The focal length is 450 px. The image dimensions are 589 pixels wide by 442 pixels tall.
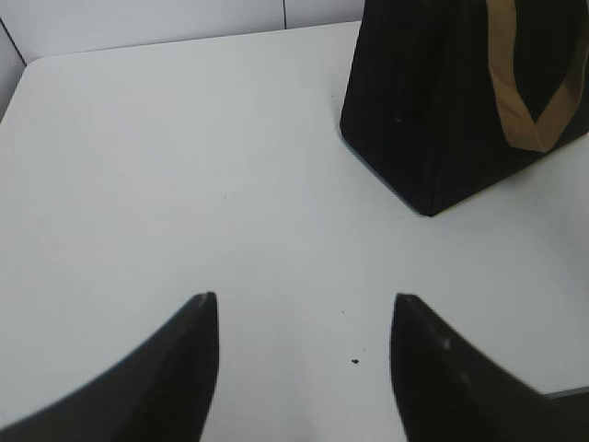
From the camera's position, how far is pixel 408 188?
1.397 ft

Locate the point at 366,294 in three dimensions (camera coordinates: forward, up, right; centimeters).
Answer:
(36.9, -7.0, 5.7)

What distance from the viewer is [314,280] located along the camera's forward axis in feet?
1.249

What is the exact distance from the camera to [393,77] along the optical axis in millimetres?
380

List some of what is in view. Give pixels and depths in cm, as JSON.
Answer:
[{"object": "bag", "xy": [442, 101], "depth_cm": 34.5}]

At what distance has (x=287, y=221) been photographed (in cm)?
42.7

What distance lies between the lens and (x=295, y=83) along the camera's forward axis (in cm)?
58.9

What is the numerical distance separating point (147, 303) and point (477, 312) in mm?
263

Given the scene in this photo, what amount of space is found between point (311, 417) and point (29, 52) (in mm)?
644

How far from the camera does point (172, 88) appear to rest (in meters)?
0.593

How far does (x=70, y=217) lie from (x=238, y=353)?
22.8cm

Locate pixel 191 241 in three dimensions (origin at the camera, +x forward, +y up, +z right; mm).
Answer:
(415, -31, -97)

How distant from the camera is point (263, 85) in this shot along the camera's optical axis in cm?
59.0

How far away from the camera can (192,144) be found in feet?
1.684

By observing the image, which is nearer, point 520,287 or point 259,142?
point 520,287

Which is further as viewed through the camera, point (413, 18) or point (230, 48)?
point (230, 48)

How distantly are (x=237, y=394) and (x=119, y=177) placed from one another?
272mm

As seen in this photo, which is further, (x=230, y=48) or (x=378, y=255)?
(x=230, y=48)
